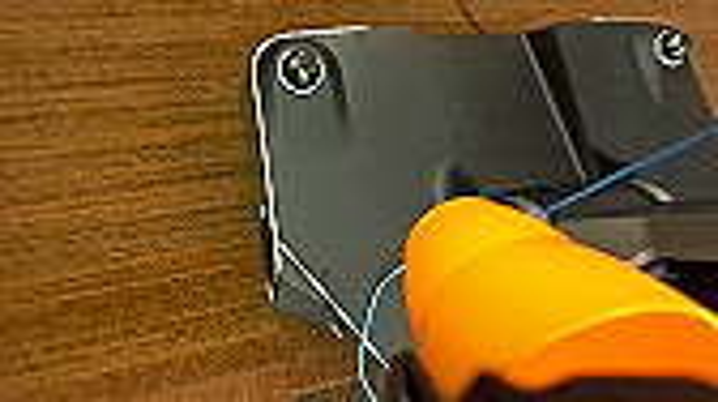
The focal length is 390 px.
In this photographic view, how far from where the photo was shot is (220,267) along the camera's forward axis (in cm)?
61.5

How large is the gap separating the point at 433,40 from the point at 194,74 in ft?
1.31

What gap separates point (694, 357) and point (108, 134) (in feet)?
2.50

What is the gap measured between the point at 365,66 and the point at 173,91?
373 millimetres

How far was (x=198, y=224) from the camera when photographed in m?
0.62

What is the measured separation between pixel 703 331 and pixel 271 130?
39.9cm

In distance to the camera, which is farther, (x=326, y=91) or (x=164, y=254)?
(x=164, y=254)

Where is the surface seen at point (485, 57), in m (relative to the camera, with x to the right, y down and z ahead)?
(0.182, -0.207, 0.557)

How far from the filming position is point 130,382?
24.43 inches

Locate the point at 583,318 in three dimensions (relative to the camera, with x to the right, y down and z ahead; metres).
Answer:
(0.054, 0.028, 0.094)

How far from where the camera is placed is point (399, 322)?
0.41 metres

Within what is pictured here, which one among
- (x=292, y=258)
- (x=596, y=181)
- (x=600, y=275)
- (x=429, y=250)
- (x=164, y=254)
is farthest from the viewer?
(x=164, y=254)

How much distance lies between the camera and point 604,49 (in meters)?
0.55

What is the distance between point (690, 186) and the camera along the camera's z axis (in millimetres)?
530

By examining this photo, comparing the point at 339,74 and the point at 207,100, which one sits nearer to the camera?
the point at 339,74

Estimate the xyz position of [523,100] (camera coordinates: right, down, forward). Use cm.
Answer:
(23.3, -14.2, 54.8)

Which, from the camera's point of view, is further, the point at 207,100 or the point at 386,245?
the point at 207,100

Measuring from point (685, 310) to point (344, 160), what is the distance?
366mm

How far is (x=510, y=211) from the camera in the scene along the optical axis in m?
0.15

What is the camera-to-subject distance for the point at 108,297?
636 mm

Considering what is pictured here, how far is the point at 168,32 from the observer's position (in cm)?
68.1

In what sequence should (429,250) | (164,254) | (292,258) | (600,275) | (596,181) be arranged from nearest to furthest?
1. (600,275)
2. (429,250)
3. (292,258)
4. (596,181)
5. (164,254)

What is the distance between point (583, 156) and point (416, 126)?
240mm
